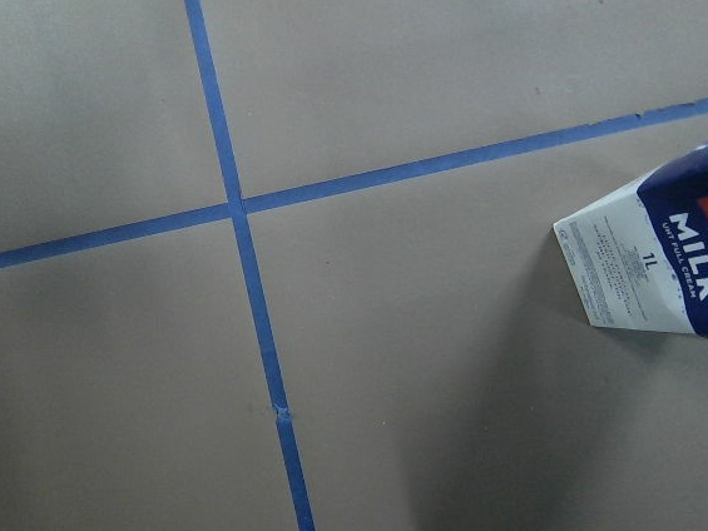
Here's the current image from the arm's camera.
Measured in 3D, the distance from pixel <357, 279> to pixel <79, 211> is 7.2 inches.
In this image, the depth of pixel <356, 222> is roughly 14.6 inches.
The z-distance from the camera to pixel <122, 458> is 14.3 inches.
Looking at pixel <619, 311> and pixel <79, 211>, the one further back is pixel <79, 211>.
